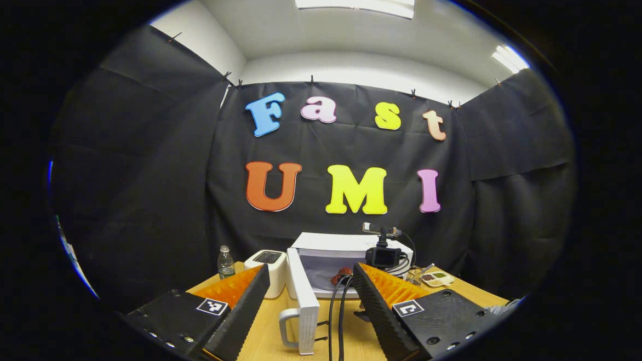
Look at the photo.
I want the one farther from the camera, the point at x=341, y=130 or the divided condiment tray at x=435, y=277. the point at x=341, y=130
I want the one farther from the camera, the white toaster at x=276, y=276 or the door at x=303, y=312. the white toaster
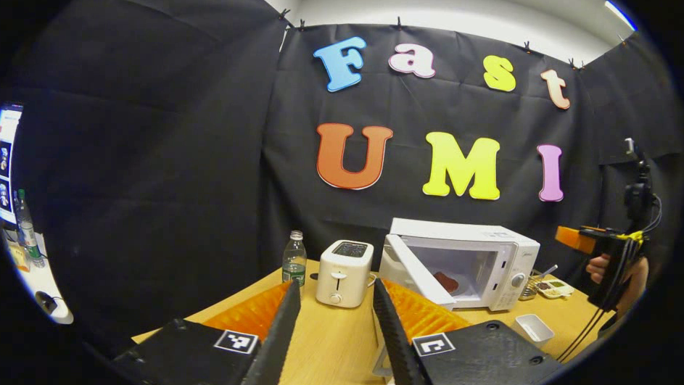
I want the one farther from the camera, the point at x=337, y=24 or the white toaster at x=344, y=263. the point at x=337, y=24
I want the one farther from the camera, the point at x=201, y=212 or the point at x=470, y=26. the point at x=470, y=26
